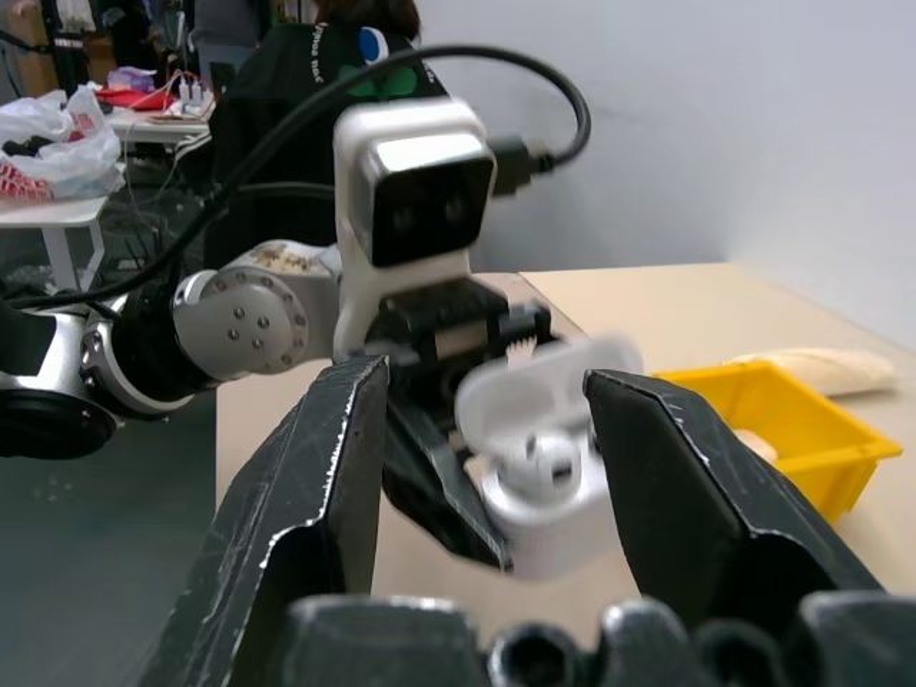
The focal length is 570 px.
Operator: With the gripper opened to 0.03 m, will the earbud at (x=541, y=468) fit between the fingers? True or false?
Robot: true
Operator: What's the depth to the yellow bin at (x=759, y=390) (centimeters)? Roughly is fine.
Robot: around 44 cm
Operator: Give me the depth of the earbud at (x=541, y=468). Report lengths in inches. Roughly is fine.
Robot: around 5 in
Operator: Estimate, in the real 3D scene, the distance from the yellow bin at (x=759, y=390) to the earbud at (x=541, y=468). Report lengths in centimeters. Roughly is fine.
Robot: around 38 cm
